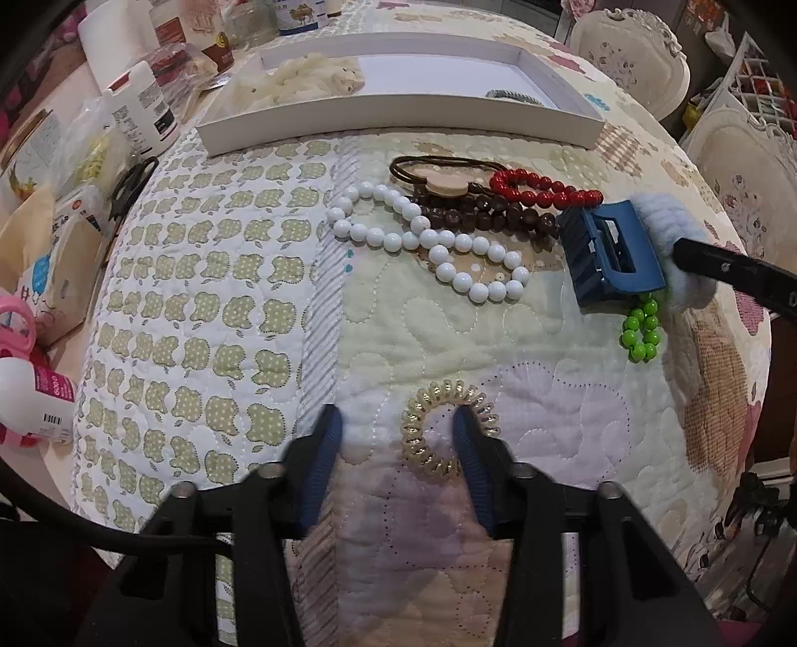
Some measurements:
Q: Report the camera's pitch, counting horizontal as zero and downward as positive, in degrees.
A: 68
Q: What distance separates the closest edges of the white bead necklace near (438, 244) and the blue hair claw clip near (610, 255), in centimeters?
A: 2.7
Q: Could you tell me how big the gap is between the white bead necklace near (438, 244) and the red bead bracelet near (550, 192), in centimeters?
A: 2.5
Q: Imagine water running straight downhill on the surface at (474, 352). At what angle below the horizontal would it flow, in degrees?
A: 0
